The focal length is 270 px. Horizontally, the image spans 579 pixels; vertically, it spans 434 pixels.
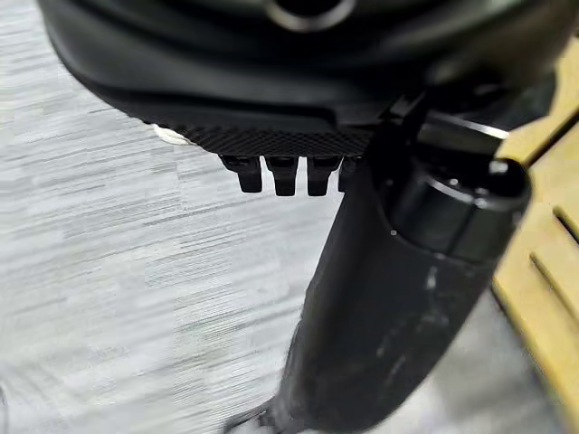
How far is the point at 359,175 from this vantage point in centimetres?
6.3

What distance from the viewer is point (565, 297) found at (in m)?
0.425

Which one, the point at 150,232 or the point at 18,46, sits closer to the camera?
the point at 150,232

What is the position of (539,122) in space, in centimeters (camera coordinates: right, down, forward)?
(33.3, -15.0, 38.6)

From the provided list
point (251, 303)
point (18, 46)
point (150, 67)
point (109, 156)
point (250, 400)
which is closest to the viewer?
point (150, 67)

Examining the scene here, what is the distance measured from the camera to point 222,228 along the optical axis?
71.2cm

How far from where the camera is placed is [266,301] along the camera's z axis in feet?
2.039

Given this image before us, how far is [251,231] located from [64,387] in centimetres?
48.2

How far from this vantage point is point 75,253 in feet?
2.174

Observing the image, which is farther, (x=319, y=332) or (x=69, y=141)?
(x=69, y=141)

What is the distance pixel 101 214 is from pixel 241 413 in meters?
0.602

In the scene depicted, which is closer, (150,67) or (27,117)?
(150,67)

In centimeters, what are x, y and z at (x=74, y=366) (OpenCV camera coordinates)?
(-45.6, 27.4, 53.8)

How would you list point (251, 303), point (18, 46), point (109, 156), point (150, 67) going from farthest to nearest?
1. point (18, 46)
2. point (109, 156)
3. point (251, 303)
4. point (150, 67)

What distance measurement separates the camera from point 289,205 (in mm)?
749

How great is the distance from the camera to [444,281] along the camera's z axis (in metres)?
0.054

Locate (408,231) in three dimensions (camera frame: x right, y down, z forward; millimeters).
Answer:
(20, 0, 52)

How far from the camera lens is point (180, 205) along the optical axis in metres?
0.741

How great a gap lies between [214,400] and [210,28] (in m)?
0.621

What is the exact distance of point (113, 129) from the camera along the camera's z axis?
0.871 m

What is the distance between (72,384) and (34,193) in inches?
21.43

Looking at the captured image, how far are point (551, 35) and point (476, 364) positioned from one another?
66.9cm

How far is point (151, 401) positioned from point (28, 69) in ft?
4.278
